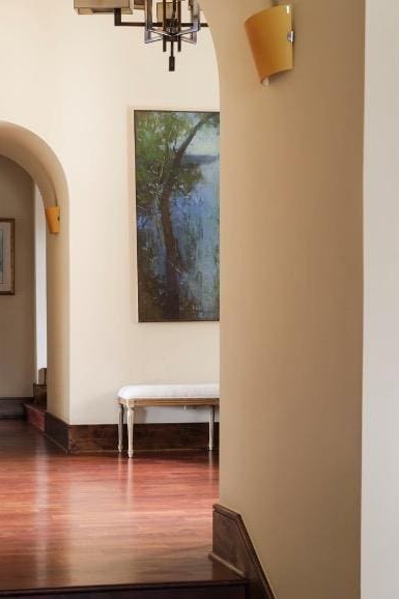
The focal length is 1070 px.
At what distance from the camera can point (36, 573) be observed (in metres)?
5.10

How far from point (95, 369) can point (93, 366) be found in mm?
36

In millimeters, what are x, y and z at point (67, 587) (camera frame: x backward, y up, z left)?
(-4824, -1304, 597)

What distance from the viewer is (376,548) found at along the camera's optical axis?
3.86 meters

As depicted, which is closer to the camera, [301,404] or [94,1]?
[301,404]

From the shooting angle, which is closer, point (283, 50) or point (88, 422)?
point (283, 50)

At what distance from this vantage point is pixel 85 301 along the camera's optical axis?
1036 cm

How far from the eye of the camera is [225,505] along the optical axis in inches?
217

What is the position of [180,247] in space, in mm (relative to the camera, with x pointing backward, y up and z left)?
(-10421, 510, 182)

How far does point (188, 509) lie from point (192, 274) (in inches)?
148

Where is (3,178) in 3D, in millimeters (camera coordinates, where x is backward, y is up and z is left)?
(-15179, 1713, 2780)

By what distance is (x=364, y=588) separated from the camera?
384 cm

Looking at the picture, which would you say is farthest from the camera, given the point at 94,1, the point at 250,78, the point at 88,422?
the point at 88,422

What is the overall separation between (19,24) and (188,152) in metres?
1.99

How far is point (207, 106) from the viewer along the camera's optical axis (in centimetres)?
1044

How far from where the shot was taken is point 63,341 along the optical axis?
1080cm

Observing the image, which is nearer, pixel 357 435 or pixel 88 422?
pixel 357 435

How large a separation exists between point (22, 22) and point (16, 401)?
645cm

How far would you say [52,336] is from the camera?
11779 millimetres

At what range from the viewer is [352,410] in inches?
154

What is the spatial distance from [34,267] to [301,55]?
10.9 metres

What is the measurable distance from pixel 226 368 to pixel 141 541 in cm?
119

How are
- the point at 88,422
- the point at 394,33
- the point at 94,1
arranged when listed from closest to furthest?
the point at 394,33, the point at 94,1, the point at 88,422
